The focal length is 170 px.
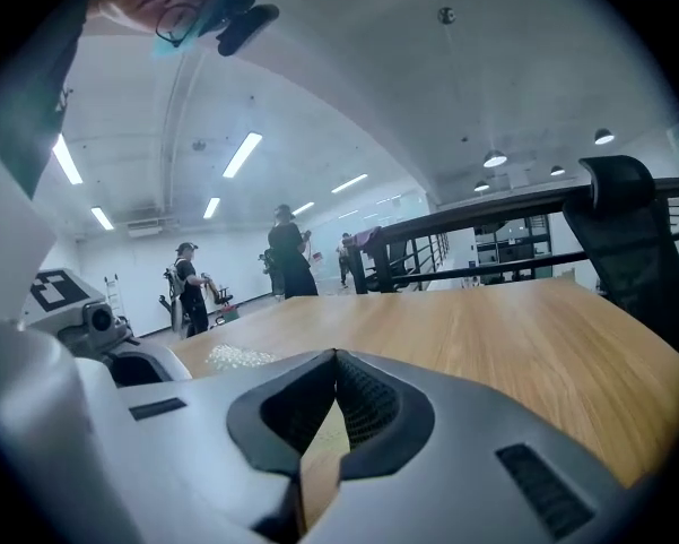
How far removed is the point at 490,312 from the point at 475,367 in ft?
0.604

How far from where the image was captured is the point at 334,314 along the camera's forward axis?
1.825 ft

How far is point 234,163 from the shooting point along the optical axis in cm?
228.3

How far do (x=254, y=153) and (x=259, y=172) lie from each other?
26.87 inches

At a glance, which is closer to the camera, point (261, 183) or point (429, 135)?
point (429, 135)

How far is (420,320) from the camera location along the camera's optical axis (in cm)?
36.8

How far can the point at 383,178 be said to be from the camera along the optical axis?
15.266 ft

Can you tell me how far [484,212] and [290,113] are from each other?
347.0 cm

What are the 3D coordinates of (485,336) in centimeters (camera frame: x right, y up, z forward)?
(25.3, -11.4, 23.4)

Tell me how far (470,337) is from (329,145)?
4.424 metres

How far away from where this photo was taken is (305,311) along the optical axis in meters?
0.661

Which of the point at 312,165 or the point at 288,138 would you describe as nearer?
the point at 288,138

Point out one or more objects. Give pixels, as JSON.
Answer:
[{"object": "black chair", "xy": [633, 242]}]

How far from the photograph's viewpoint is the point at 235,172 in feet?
8.322

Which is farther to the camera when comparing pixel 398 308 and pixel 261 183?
pixel 261 183

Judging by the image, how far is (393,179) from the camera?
4.611 metres

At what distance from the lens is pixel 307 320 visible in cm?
55.5

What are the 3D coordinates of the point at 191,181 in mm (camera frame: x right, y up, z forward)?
(-3479, 2106, 2936)
